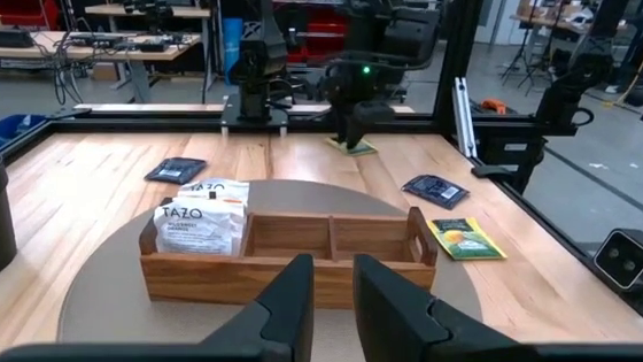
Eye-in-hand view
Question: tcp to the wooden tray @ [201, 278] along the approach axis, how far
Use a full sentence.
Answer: In the pointing direction, the distance still to close between the jaws and the wooden tray @ [201, 278] is 17.4 cm.

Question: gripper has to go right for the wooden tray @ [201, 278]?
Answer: Nope

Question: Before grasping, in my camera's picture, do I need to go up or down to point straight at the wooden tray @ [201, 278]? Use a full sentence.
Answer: For pointing at the wooden tray @ [201, 278], the required shift in the wrist image is down.

